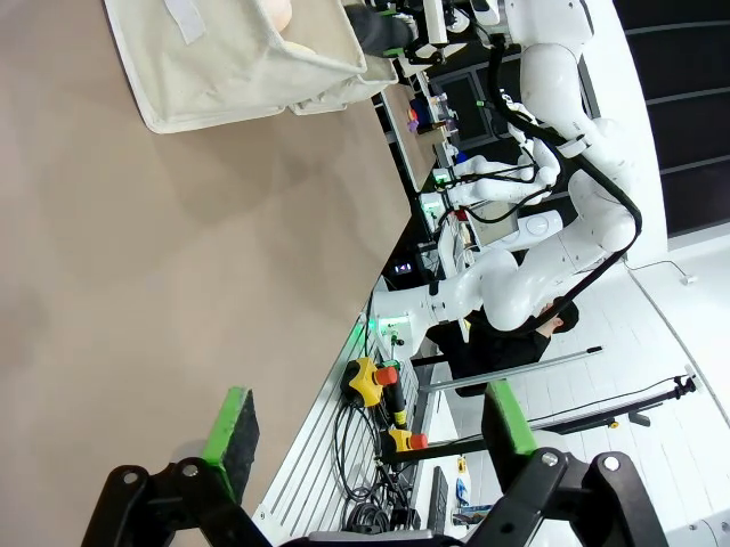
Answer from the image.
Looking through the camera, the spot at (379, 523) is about 75.8 cm away.
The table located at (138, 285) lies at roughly 26.2 cm from the camera.
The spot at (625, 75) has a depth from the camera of 333.3 cm.
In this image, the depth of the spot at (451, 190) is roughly 208.2 cm.
